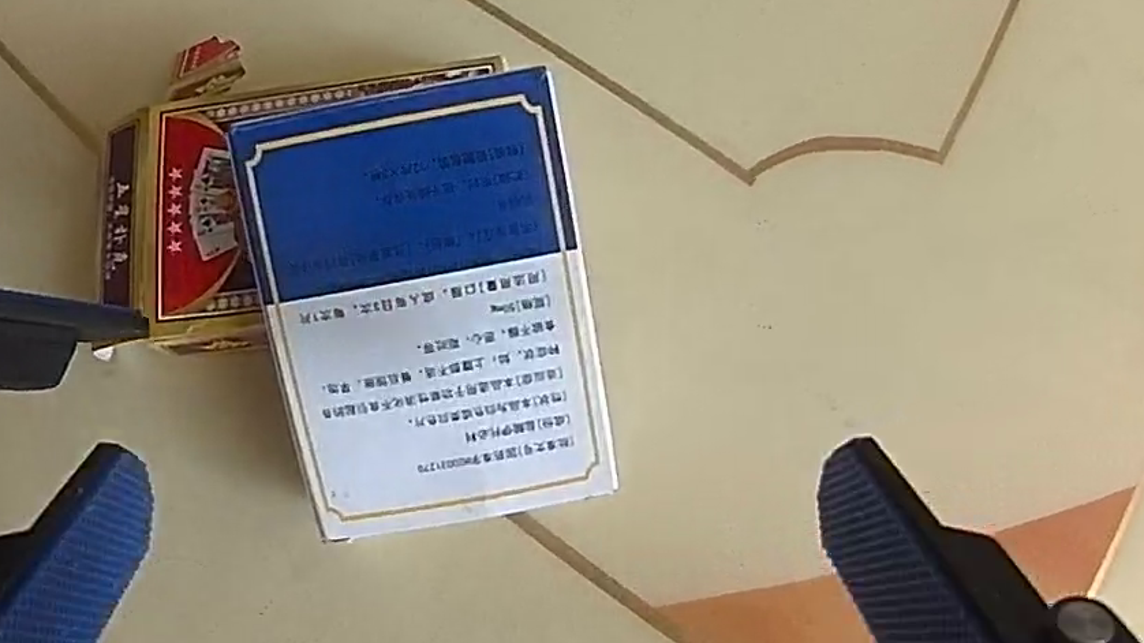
Query: Depth estimate for the blue-and-white box, please.
Result: 15.3 centimetres
Query: Width across the blue-and-white box, please.
Result: 6.0 centimetres
